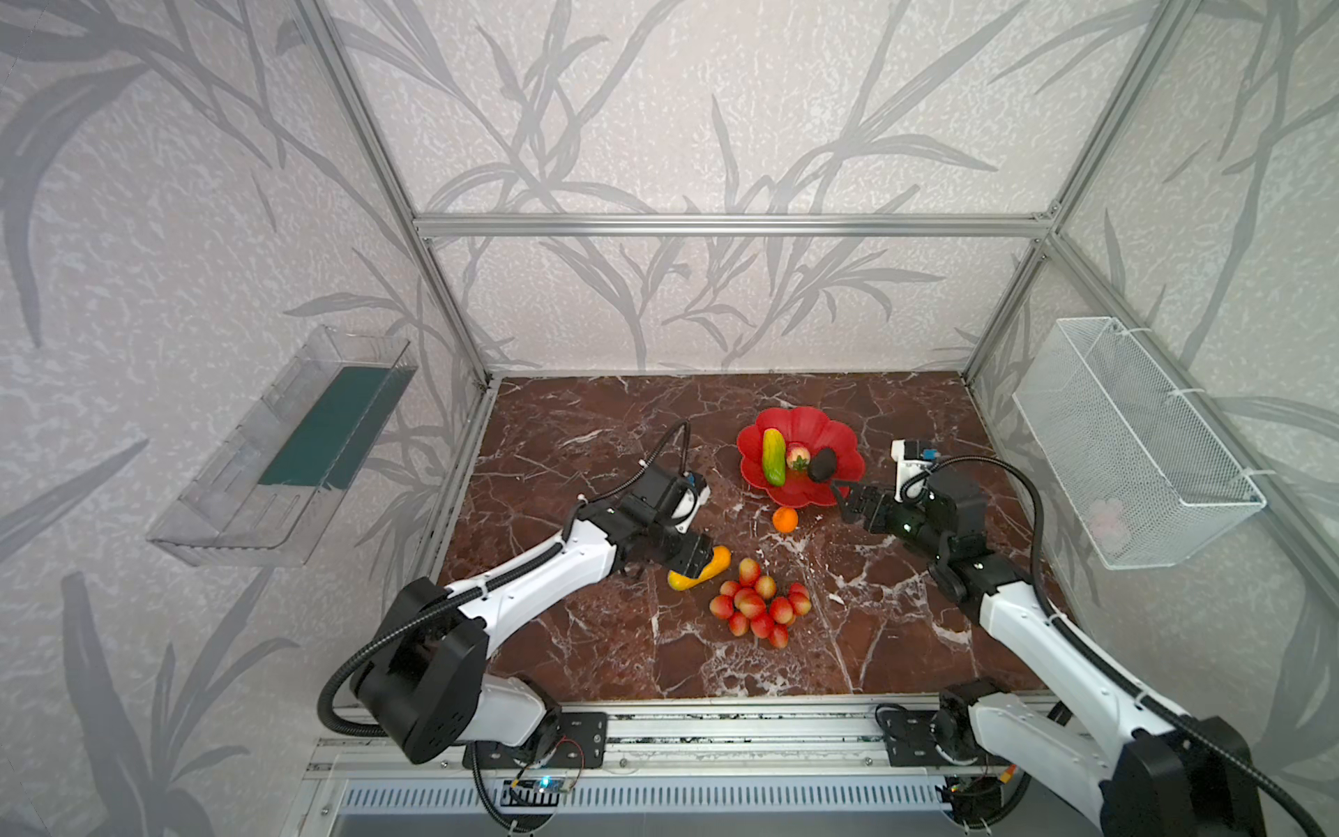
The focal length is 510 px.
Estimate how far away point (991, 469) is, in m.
1.076
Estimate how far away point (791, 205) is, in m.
0.964
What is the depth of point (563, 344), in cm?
121.5
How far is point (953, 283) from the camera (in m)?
1.099
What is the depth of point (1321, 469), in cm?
57.6
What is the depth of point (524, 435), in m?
1.130
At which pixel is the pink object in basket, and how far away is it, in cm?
(1106, 522), 74.9 cm
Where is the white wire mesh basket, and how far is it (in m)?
(1146, 475), 0.645 m
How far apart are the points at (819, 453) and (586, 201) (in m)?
0.665
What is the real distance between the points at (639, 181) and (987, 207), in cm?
65.3
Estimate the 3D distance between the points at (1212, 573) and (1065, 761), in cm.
39.9
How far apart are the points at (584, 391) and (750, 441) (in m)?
0.418
